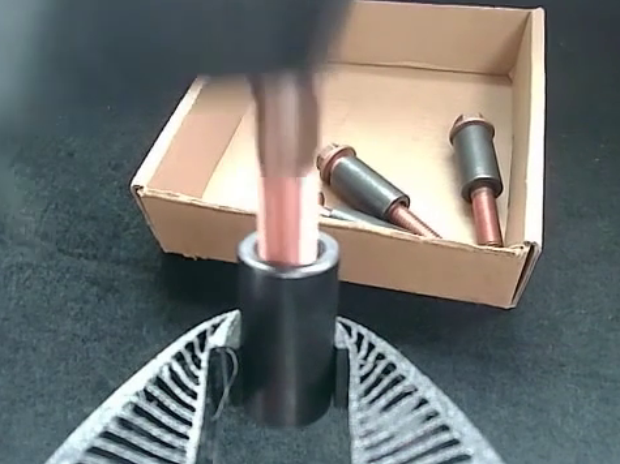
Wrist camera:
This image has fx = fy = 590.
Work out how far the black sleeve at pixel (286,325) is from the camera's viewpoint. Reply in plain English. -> The black sleeve at pixel (286,325) appears at a camera distance of 4.4 inches.
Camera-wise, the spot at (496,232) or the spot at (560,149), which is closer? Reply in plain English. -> The nearer to the camera, of the spot at (496,232) and the spot at (560,149), is the spot at (496,232).
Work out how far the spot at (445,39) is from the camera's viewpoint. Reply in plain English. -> Seen from the camera, the spot at (445,39) lies at a depth of 12.5 inches.
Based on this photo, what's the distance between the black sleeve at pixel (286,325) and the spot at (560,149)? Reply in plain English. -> The 3D distance between the black sleeve at pixel (286,325) and the spot at (560,149) comes to 9.4 inches.
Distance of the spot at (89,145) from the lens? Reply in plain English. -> The spot at (89,145) appears at a camera distance of 12.7 inches.
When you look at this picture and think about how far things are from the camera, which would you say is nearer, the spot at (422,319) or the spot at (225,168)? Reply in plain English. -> Of the two, the spot at (422,319) and the spot at (225,168), the one nearest the camera is the spot at (422,319).
